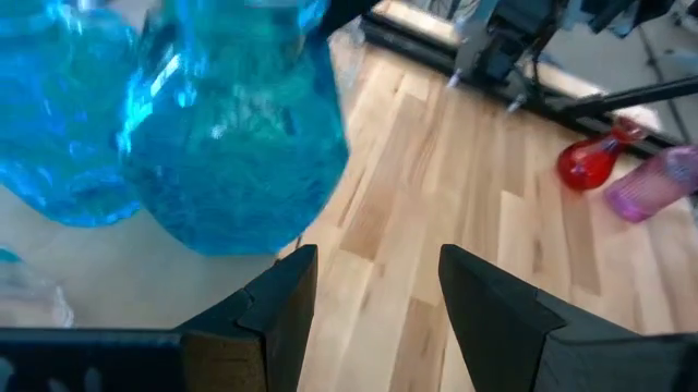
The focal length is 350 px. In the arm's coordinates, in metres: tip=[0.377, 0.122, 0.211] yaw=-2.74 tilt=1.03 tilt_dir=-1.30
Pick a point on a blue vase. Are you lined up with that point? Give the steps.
Blue vase: at (67, 54)
Going straight down, the gripper lands at: (304, 391)
Error right in the image ~ -0.110 m
Error up in the image ~ 0.054 m
Image right, in the arm's axes = (cos(yaw), sin(yaw)) = (cos(-2.74), sin(-2.74)) = (-0.920, -0.391)
Image up, in the arm's axes = (-sin(yaw), cos(yaw)) = (0.391, -0.920)
Move = error right * image right + error up * image up = -0.110 * (-0.920, -0.391) + 0.054 * (0.391, -0.920) = (0.122, -0.007) m
Target = tip + move = (0.377, 0.122) + (0.122, -0.007) = (0.499, 0.115) m
Length of the move = sqrt(0.122**2 + (-0.007)**2) = 0.122 m
Lined up (within 0.02 m)? 0.122 >= 0.02, so no
